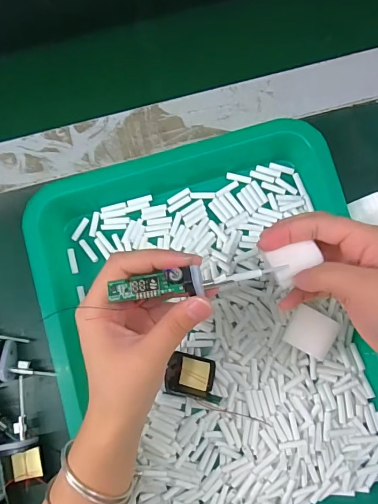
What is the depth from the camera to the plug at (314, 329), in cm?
31.2
